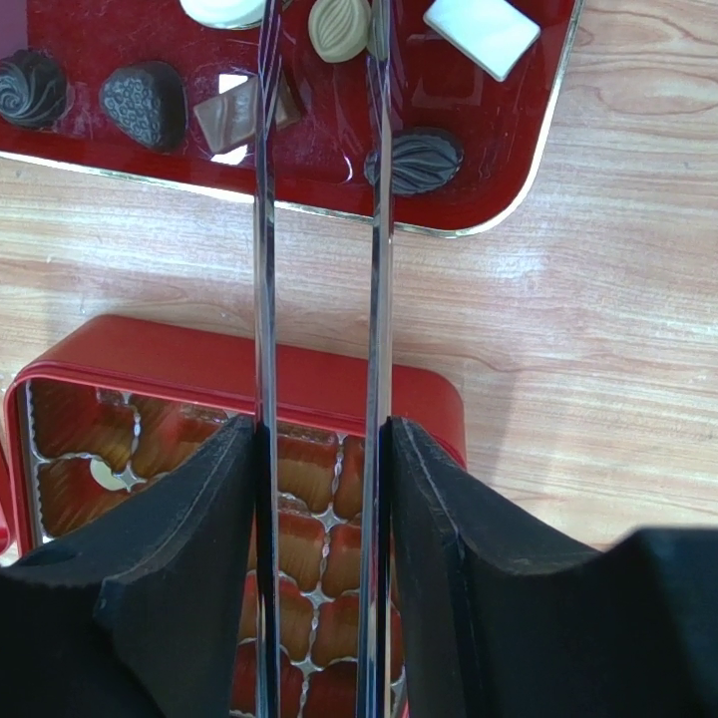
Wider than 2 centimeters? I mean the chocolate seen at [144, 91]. yes
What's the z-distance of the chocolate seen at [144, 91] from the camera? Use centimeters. Approximately 23.6 centimeters.
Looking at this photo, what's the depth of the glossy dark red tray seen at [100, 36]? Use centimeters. Close to 24.6 centimeters.
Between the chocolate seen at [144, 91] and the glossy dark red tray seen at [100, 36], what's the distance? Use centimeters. Somewhere around 3.4 centimeters.
